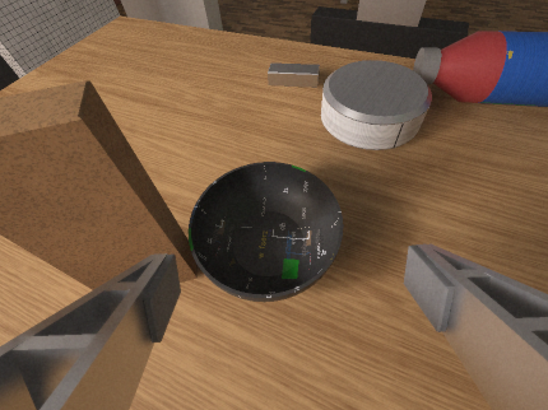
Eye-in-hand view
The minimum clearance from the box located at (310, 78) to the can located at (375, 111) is 2.3 centimeters.
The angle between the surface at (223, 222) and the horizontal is 38°.
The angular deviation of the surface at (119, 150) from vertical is 0°.
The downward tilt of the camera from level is 56°.
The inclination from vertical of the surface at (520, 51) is 57°.
